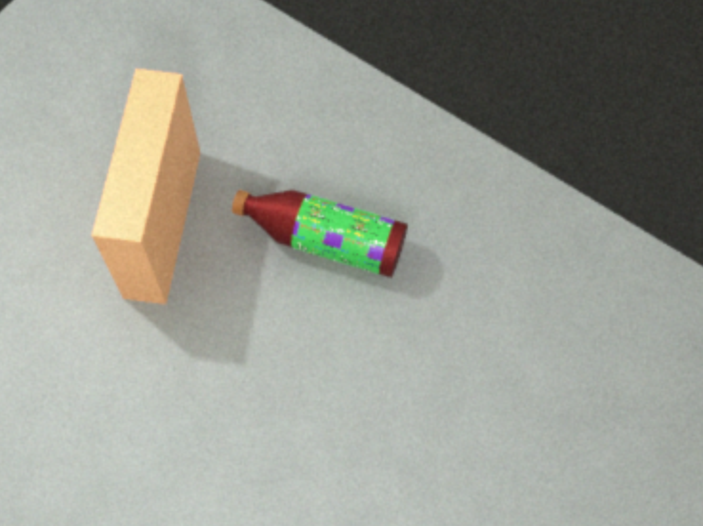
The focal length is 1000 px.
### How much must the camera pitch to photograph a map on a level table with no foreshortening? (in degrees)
25

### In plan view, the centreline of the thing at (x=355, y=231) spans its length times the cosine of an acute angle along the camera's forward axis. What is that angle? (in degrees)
73

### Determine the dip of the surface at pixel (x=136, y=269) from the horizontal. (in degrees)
90

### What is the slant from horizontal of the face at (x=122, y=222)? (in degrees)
0

